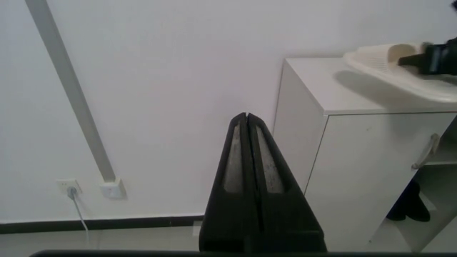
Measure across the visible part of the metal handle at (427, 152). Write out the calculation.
Actual size ≈ 9.3 cm
Endpoints: (417, 169), (438, 136)
Size in the image = √((438 - 417)² + (169 - 136)²) = 39 px
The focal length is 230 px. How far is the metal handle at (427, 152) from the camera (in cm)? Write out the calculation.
Distance = focal length × actual size / size in the image = 230 × 9.3 / 39 = 54.8 cm
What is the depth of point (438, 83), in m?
0.374
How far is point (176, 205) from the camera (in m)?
1.039
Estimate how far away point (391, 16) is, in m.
0.656
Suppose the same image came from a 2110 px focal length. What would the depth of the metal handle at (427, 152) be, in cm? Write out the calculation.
Distance = focal length × actual size / size in the image = 2110 × 9.3 / 39 = 503.2 cm
